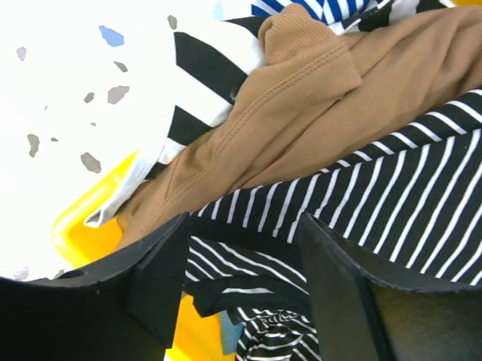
[request] lateral offset of the tan cloth @ [330, 93] from the gripper fingers? Answer in meters. Roughly is fine.
[reply] 0.05 to the right
[request] Tell me the distance from the camera to the tan cloth @ [330, 93]. Answer in meters. Roughly is fine.
[reply] 0.16
[request] Looking at this frame, should the TCP go left to align with the yellow bin @ [83, 244]?
[reply] Yes
